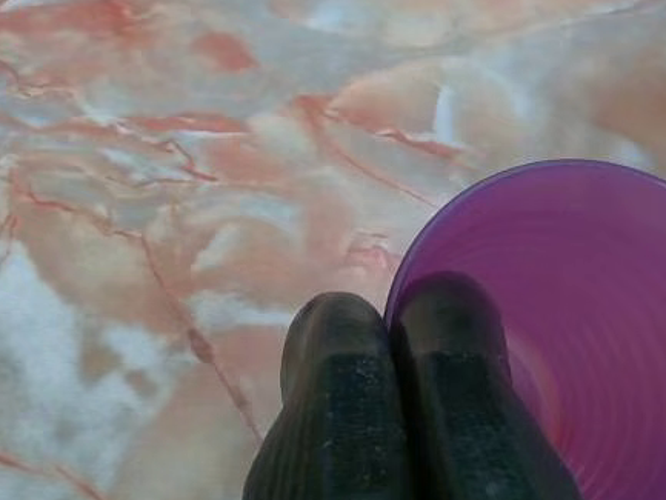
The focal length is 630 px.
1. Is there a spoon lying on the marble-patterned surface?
No
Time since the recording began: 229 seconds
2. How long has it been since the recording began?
229 seconds
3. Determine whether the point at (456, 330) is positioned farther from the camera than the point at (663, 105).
Nope.
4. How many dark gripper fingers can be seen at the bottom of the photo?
Two
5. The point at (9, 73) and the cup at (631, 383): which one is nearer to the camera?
The cup at (631, 383).
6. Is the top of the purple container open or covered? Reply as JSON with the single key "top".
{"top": "open"}
